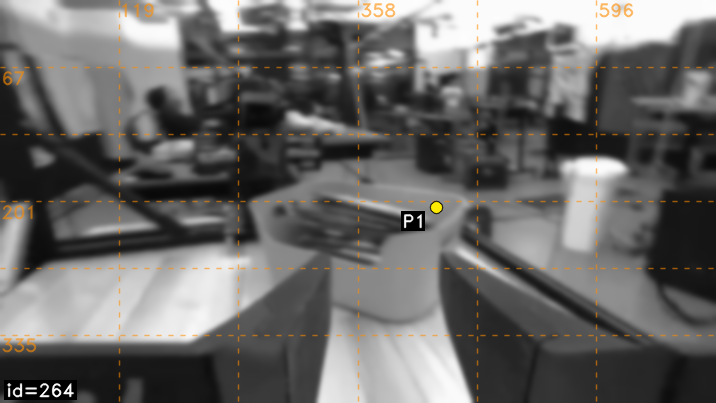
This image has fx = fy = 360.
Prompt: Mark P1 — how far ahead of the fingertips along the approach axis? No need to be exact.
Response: Approximately 0.37 metres

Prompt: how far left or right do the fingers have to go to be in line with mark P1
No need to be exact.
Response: 0.10 metres right

